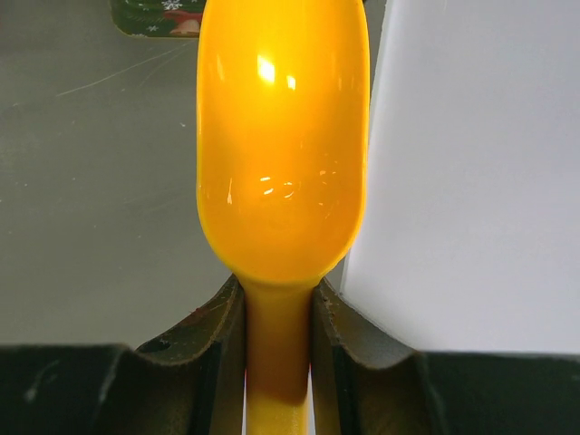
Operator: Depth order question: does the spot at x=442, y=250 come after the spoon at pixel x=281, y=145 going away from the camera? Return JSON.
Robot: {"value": true}
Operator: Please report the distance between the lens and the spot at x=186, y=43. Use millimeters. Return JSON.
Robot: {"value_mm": 353}
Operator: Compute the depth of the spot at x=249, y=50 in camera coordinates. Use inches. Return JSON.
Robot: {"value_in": 4.1}
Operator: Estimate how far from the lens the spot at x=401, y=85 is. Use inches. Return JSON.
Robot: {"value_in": 22.1}
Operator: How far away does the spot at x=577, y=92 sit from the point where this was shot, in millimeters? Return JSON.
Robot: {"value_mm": 404}
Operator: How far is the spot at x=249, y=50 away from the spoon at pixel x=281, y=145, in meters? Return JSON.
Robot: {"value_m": 0.029}
